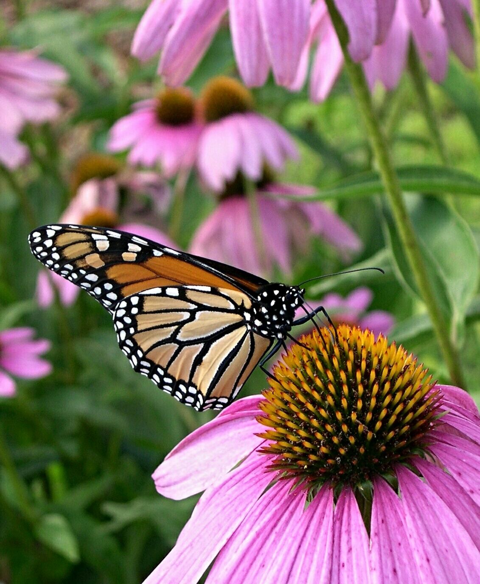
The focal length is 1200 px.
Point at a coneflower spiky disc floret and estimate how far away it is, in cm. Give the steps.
Position in the image: (346, 407)
Edges: (259, 435), (432, 382)
Size in the image = sqrt((432 - 259)^2 + (435 - 382)^2) = 181 px
Real size: about 3.6 cm
Depth = focal length * real size / size in the image = 1200 * 3.6 / 181 = 23.9 cm
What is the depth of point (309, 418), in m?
0.24
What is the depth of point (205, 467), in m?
0.24
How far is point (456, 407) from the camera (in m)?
0.24
